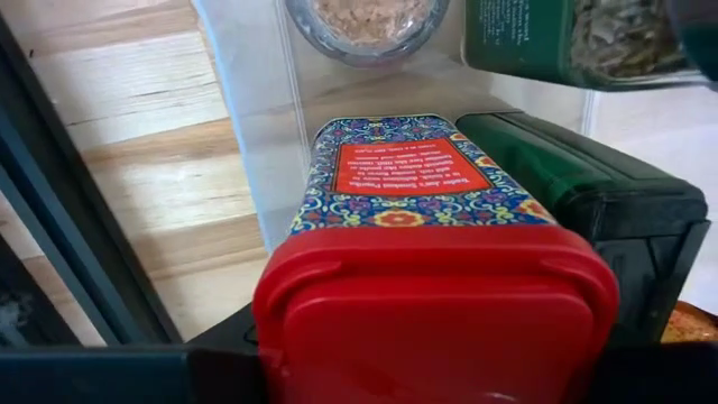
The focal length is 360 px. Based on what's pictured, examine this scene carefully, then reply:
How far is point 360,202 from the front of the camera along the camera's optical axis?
6.7 cm

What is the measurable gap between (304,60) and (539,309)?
125 mm

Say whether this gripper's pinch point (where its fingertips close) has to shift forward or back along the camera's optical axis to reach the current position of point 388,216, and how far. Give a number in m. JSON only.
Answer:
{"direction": "back", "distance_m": 0.048}

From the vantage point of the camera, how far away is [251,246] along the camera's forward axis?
175mm

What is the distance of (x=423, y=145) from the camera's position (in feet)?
0.325

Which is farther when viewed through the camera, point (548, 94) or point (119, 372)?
point (548, 94)

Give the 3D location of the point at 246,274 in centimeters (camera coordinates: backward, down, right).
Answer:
(-18.1, 3.4, -5.8)

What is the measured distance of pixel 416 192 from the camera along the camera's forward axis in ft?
0.230

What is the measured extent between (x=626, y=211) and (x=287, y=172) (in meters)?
0.123

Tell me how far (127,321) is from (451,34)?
0.618 feet

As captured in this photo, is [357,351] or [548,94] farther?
[548,94]

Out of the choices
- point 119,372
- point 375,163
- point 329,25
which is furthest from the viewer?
point 329,25

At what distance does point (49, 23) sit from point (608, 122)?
224 mm

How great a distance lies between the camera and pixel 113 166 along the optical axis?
0.157 meters

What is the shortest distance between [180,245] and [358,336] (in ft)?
0.497

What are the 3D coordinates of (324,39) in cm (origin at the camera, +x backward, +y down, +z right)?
(-13.7, -6.3, -1.4)

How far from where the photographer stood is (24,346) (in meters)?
0.173

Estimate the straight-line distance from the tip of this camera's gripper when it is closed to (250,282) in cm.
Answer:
10.1

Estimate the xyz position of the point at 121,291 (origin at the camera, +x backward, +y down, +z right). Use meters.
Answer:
(-0.162, 0.038, -0.108)

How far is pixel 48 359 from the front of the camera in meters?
0.036

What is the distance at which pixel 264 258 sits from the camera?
17.7cm

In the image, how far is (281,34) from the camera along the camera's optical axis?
5.38 inches

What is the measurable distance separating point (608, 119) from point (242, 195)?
16.2 cm

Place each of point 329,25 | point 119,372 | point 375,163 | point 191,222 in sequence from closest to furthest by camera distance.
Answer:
point 119,372
point 375,163
point 329,25
point 191,222

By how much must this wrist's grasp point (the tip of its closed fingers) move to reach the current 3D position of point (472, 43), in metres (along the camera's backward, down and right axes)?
(-0.020, -0.077, 0.030)

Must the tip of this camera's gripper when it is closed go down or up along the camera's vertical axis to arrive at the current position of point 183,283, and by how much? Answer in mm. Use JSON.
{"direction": "down", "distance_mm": 20}

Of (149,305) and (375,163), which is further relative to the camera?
(149,305)
